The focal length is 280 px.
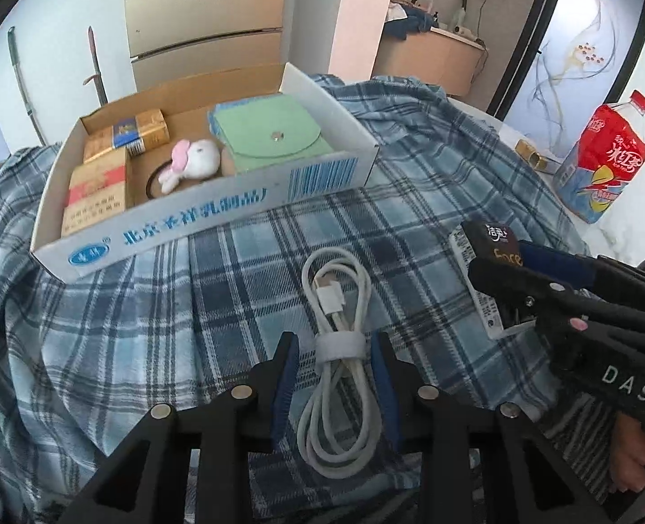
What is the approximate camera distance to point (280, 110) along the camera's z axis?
0.638 ft

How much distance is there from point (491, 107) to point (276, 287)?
78.72 inches

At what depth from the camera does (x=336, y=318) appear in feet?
0.419

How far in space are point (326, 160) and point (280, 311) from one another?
0.093 meters

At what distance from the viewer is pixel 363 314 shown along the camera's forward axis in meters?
0.133

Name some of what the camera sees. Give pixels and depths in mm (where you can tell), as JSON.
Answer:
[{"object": "stiff cardboard box", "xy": [200, 221], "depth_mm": 154}, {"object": "green felt pouch", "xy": [272, 138], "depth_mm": 177}, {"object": "rumpled plaid shirt", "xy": [155, 316], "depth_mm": 127}, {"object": "coiled white cable", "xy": [337, 361]}]

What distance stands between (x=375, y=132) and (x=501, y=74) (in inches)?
69.99

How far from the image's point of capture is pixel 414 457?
101 millimetres

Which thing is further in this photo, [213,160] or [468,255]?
[213,160]

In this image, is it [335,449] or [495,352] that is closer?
[335,449]

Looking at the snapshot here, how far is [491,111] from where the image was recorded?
1.415 m

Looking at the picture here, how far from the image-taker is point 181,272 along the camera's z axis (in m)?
0.142

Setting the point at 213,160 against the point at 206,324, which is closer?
the point at 206,324

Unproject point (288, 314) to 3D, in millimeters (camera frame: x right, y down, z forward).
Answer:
(-18, 27, 140)

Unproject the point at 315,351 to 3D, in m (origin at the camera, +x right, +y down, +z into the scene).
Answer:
(-0.004, 0.041, 0.121)

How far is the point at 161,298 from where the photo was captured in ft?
0.438

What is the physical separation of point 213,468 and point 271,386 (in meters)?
0.034

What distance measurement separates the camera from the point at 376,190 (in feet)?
0.667
